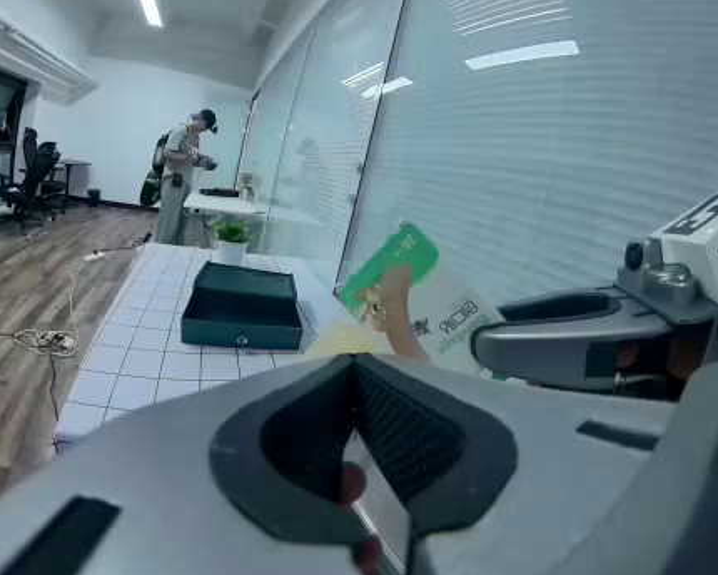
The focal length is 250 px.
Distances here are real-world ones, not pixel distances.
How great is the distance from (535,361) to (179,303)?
26.58 inches

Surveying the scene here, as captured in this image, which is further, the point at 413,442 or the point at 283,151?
the point at 283,151

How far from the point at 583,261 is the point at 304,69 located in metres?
1.873

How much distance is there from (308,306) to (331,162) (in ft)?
1.944

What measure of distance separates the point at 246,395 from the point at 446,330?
11.6 centimetres

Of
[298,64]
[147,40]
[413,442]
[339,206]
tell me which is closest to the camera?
[413,442]

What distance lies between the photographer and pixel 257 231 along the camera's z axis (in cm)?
198.4

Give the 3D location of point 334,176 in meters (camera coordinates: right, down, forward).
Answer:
(-0.093, -0.426, 0.902)

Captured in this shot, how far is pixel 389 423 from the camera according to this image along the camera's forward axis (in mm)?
89

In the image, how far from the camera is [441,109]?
50.6 cm

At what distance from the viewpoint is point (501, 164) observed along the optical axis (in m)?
0.419

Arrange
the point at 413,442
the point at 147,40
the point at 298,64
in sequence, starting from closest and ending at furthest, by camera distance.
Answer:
the point at 413,442, the point at 298,64, the point at 147,40

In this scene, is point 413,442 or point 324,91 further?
point 324,91

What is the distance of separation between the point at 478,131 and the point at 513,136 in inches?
3.30

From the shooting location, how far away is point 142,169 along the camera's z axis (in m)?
2.934

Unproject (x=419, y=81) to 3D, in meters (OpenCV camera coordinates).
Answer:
(0.179, -0.563, 0.543)

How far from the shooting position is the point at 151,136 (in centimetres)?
278.7

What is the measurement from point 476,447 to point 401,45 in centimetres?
96.5

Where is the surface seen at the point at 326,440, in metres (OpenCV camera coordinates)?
(-0.012, 0.058, 0.091)

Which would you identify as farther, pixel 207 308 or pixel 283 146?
pixel 283 146

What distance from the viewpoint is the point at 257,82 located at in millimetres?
3072

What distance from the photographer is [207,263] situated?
61.6cm

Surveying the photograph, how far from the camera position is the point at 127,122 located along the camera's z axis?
2502 millimetres
